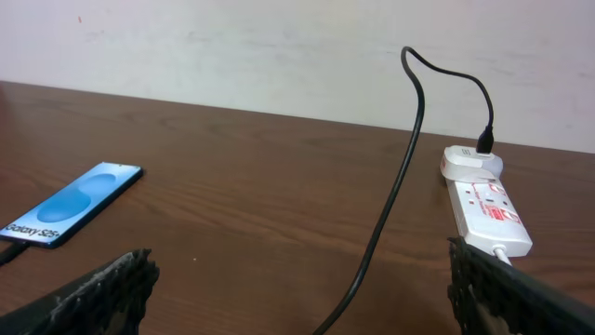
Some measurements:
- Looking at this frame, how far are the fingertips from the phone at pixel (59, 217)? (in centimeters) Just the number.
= 36.6
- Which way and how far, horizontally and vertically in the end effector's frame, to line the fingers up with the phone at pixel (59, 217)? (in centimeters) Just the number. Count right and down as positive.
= [-27.1, 12.4]
